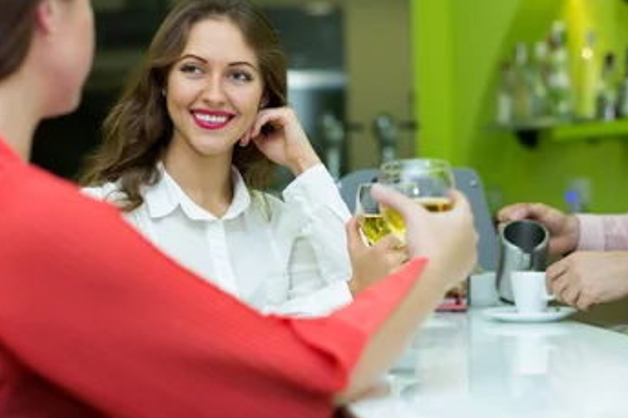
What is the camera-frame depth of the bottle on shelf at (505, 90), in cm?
496.1
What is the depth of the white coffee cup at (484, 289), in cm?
252.0
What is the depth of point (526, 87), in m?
4.797
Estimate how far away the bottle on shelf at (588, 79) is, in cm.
448.4
